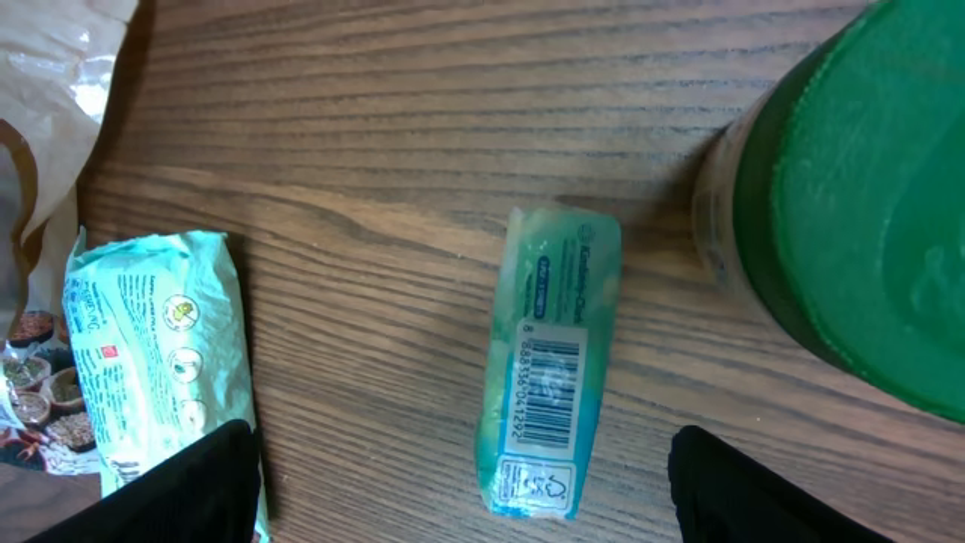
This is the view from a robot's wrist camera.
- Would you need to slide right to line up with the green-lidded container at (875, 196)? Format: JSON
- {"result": true}
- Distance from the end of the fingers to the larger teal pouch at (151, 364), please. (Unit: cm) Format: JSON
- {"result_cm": 14.8}
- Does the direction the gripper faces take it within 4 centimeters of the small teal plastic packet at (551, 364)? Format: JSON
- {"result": true}
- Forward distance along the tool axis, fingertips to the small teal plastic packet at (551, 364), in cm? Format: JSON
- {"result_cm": 2.2}
